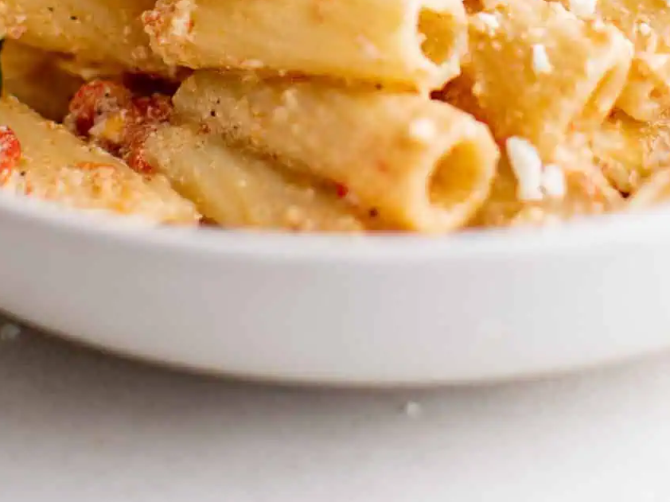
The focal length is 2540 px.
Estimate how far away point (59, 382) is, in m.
0.350
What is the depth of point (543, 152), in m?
0.353
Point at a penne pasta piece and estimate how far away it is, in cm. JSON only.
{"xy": [357, 142], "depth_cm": 34.7}
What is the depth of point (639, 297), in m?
0.321
